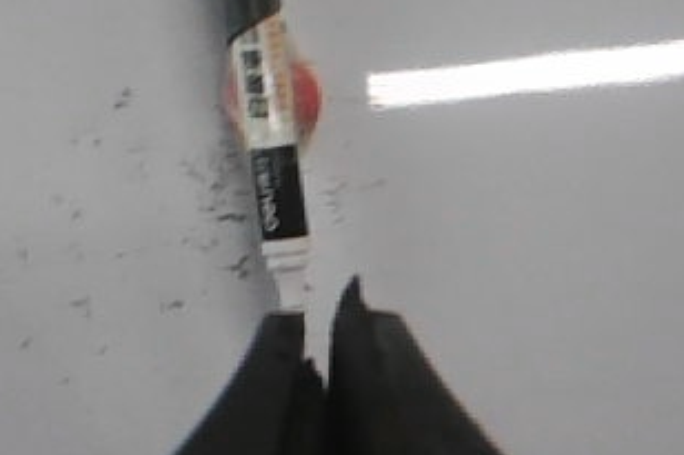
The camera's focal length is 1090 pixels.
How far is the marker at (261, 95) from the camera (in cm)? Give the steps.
Physical size ≈ 1.8 cm
Edge pixels: (235, 100), (294, 91)
Size in the image = √((294 − 235)² + (100 − 91)²) = 60 px
Depth = focal length × physical size ÷ size in the image = 1090 × 1.8 ÷ 60 = 32.7 cm
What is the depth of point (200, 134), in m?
0.344
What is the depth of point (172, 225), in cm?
34.3
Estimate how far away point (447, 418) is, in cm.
9.7
